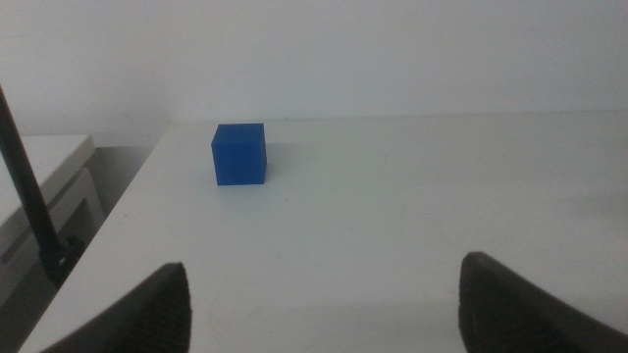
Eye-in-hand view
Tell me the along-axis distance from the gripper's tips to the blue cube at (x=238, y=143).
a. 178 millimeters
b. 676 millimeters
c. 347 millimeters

c. 347 millimeters

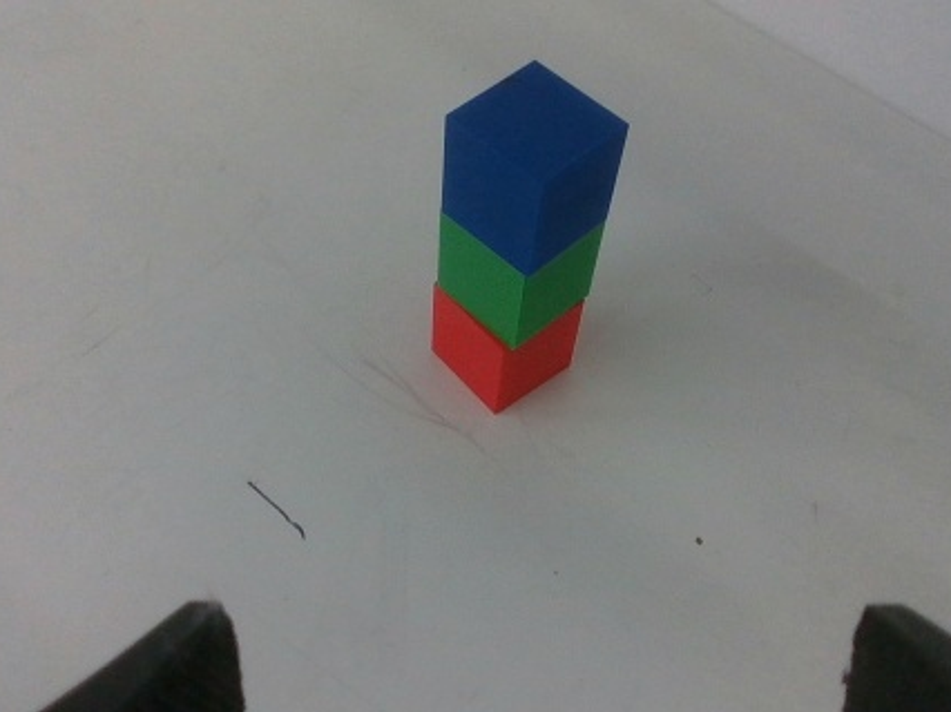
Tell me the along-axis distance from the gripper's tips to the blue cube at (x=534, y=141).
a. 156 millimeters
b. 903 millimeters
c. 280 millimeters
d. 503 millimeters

c. 280 millimeters

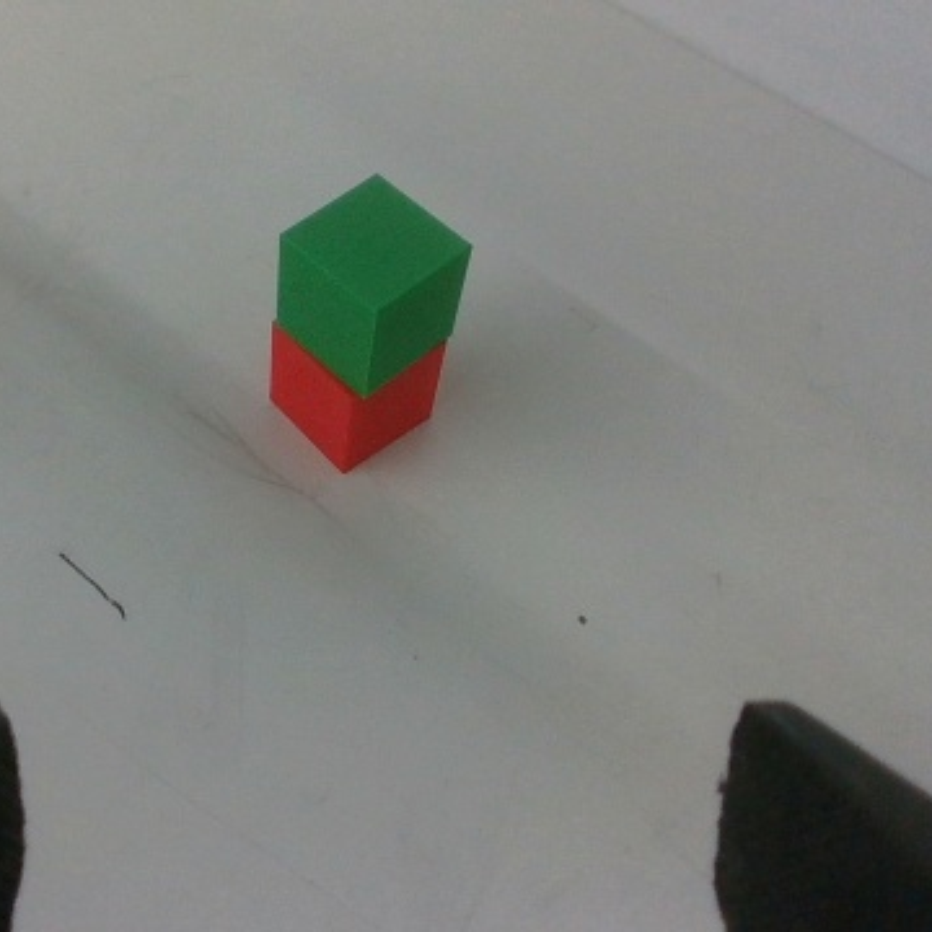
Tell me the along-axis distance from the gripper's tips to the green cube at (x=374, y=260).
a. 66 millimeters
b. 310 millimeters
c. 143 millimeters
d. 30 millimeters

b. 310 millimeters

